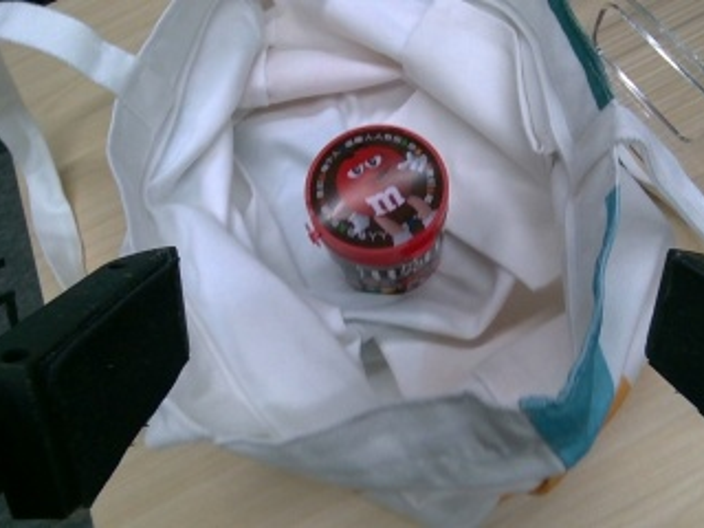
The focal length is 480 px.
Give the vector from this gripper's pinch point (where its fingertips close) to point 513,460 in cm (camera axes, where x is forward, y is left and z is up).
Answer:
(3.9, -3.5, -6.1)

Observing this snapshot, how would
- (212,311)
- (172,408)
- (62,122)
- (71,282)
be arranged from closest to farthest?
1. (172,408)
2. (212,311)
3. (71,282)
4. (62,122)

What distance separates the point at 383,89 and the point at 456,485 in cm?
24.4

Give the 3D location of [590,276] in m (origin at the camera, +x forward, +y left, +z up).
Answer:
(0.156, -0.081, -0.004)

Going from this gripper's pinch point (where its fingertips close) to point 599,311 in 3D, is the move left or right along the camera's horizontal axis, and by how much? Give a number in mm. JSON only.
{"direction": "right", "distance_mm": 55}

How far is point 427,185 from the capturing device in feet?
0.678

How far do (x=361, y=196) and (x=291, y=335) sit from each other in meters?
0.068

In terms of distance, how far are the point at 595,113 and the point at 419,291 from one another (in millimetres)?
120

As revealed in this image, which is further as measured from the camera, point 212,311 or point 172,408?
point 212,311

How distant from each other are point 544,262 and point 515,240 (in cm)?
2.0

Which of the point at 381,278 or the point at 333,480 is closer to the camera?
the point at 333,480

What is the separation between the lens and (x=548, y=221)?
0.251 meters

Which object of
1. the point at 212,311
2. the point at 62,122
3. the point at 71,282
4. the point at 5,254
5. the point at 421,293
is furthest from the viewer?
the point at 5,254

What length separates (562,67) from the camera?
21.9 centimetres

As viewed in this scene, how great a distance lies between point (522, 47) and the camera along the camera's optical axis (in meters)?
0.258

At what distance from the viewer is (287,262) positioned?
288mm

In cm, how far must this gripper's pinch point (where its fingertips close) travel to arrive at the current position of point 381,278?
12.1

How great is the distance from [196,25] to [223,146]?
68 mm

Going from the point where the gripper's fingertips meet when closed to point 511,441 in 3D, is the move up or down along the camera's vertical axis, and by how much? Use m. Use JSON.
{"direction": "down", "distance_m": 0.053}

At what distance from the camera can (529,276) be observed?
0.227 meters

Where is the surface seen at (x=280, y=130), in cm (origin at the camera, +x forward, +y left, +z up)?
(31.6, 4.6, 8.7)

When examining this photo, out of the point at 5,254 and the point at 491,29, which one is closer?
the point at 491,29

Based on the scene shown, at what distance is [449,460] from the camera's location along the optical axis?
156mm

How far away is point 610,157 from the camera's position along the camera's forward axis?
0.170 metres

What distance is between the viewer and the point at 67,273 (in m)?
0.308

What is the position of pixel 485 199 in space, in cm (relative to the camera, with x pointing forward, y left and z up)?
(27.0, -7.7, 3.7)

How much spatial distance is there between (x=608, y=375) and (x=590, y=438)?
0.027 m
